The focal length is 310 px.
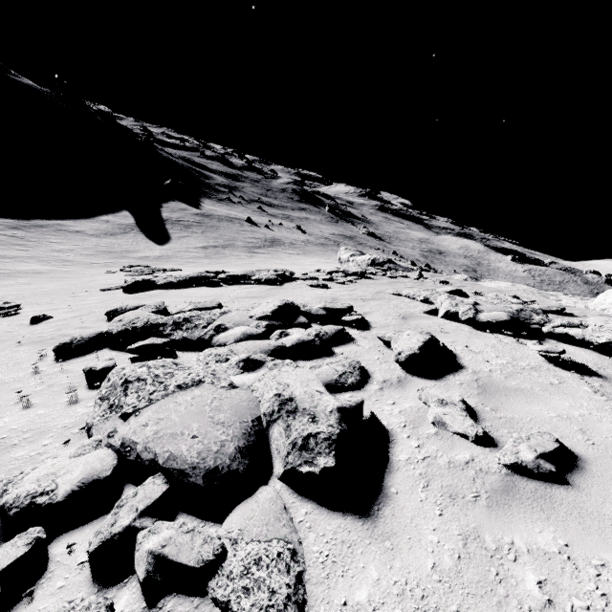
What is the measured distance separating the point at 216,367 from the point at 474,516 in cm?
356

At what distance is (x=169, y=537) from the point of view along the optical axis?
89.9 inches

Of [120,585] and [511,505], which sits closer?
[120,585]

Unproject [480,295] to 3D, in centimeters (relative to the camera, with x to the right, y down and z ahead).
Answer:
(831, -52, 1456)

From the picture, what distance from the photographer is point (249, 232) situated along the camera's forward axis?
5481cm

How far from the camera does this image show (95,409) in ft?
13.0

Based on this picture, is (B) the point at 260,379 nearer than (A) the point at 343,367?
Yes

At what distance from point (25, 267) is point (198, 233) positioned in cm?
2574

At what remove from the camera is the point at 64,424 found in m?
4.18

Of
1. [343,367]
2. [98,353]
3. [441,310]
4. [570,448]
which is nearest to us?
[570,448]

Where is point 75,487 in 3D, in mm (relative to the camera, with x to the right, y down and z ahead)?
(-2143, 1682, 2840)

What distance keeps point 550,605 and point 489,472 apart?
1.04 metres

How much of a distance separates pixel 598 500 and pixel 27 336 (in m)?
11.3

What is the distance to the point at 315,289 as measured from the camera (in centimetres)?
1260

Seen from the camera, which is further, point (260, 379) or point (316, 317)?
point (316, 317)

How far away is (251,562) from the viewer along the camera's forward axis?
2125 mm

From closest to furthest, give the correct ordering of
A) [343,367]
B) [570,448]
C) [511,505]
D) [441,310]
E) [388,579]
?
[388,579]
[511,505]
[570,448]
[343,367]
[441,310]

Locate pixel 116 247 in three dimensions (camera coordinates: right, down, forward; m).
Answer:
(-21.59, -6.69, 34.81)

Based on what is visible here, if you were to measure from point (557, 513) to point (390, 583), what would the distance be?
4.96 ft

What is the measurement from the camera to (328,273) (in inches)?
741

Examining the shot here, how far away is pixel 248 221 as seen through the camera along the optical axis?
64.0m

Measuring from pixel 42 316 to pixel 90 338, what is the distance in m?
3.96

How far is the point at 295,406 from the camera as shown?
3369 mm
